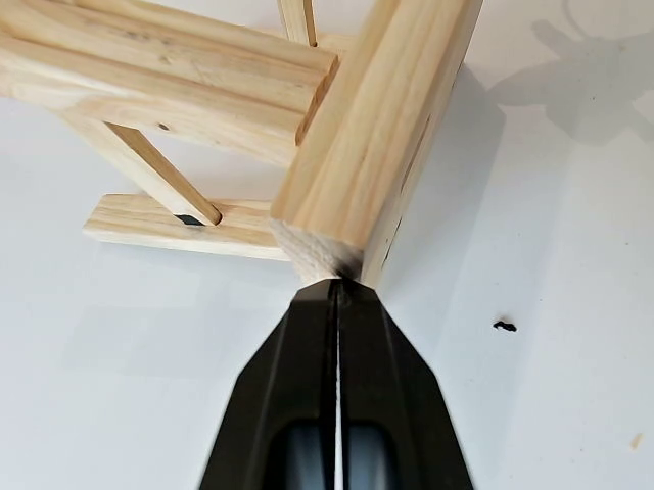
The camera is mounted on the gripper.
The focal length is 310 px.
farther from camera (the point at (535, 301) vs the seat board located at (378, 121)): The point at (535, 301)
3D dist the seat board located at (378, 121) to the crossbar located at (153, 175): 125 mm
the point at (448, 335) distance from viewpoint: 177 mm
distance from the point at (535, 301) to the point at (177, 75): 200 mm
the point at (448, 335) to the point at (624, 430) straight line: 93 mm
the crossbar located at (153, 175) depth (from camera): 161 mm
